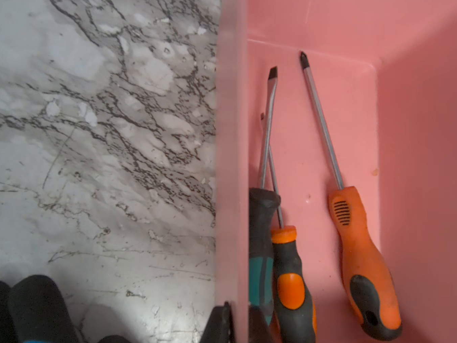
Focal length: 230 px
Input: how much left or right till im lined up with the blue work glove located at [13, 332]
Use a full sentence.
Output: Lining my fingers up with the blue work glove located at [13, 332] takes a sideways move of 105 millimeters to the left.
